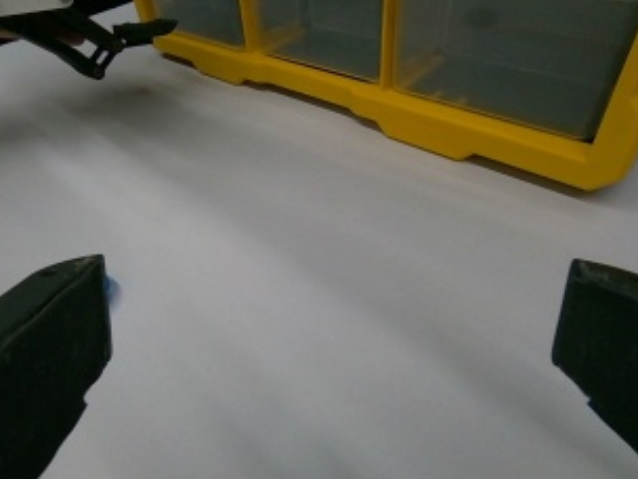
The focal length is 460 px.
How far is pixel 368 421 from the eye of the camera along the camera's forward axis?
0.523 ft

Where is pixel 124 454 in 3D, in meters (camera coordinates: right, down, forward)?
(-0.068, 0.075, 0.154)

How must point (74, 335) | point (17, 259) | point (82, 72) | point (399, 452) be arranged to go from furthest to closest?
point (82, 72)
point (17, 259)
point (399, 452)
point (74, 335)

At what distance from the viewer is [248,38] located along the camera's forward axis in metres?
0.336

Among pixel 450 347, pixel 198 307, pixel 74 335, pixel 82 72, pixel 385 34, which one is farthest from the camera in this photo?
pixel 82 72

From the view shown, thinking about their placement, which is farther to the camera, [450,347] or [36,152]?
[36,152]

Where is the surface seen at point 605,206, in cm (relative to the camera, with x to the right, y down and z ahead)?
(13.8, -1.6, 23.1)

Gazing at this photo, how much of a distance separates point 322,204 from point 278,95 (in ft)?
0.449

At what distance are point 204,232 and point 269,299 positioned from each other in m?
0.060

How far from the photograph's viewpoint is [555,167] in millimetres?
234

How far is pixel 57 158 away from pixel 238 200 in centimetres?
14.7

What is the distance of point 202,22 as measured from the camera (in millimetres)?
363

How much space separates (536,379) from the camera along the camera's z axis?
168 mm

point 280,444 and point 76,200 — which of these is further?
point 76,200

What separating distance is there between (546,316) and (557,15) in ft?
0.433

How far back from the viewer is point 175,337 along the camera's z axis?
18.9cm

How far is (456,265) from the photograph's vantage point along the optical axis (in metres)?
0.209

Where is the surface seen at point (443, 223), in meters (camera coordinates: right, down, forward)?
(0.061, -0.008, 0.230)

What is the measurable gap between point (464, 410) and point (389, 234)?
0.299 feet

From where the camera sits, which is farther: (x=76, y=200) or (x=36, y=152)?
(x=36, y=152)

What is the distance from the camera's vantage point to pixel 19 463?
6.0 centimetres

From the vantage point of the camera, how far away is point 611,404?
0.082 m

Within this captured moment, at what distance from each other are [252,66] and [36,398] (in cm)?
31.3
